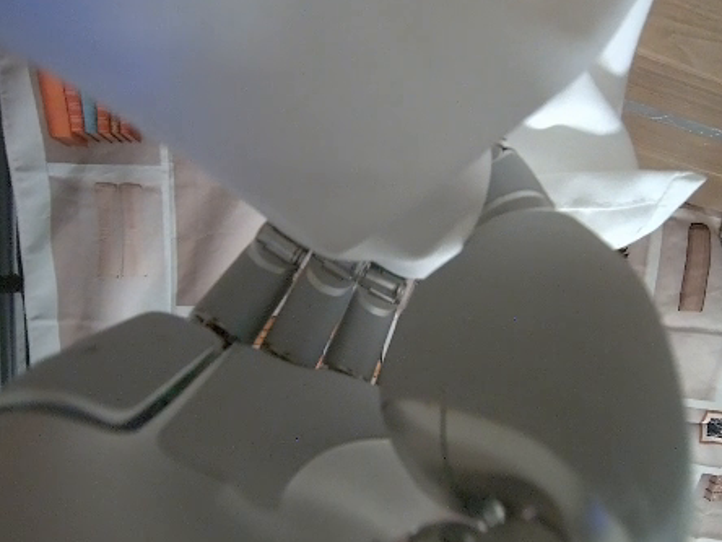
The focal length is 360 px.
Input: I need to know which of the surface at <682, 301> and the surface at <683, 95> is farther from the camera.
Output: the surface at <682, 301>
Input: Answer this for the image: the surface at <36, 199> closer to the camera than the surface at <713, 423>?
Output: yep
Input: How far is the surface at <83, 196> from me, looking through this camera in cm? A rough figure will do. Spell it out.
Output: fifty-seven centimetres
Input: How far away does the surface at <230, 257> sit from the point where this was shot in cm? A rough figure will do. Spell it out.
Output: sixty centimetres
